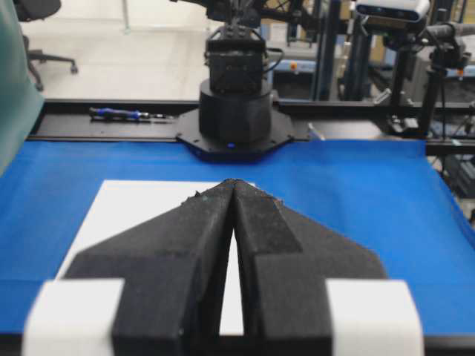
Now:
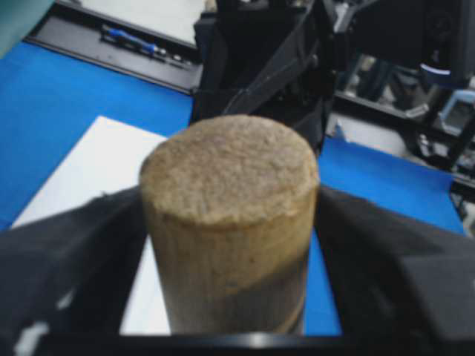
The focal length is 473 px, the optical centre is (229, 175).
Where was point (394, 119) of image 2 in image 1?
[362, 109]
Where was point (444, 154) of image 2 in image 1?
[416, 125]
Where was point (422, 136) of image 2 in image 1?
[393, 116]
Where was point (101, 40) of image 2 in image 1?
[92, 121]
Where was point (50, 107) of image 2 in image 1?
[62, 185]
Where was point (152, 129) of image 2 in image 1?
[151, 178]
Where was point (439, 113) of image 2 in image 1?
[402, 92]
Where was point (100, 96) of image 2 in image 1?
[101, 164]
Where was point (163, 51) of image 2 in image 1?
[146, 114]
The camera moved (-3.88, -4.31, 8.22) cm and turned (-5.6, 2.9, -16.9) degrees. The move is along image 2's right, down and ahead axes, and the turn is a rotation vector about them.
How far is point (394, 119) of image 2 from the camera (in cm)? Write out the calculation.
In image 1: (362, 109)
Lens distortion: small
With the camera's turn undone = (362, 109) rotated by (5.6, -2.9, 16.9) degrees = (359, 101)
Parallax in x = 359 - 394 = -35 px
Pixels from centre = 359 - 229 = 130 px
Depth = (focal length * move right - pixels from centre * move ahead) / parallax = (473 * (-3.88) - 130 * 8.22) / (-35) = (-1835.24 - 1068.6) / (-35) = -2903.84 / (-35) = 83.0 cm
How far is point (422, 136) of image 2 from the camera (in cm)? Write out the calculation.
In image 1: (393, 116)
Lens distortion: small
With the camera's turn undone = (393, 116) rotated by (5.6, -2.9, 16.9) degrees = (385, 117)
Parallax in x = 385 - 422 = -37 px
Pixels from centre = 385 - 229 = 156 px
Depth = (focal length * move right - pixels from centre * move ahead) / parallax = (473 * (-3.88) - 156 * 8.22) / (-37) = (-1835.24 - 1282.32) / (-37) = -3117.56 / (-37) = 84.3 cm
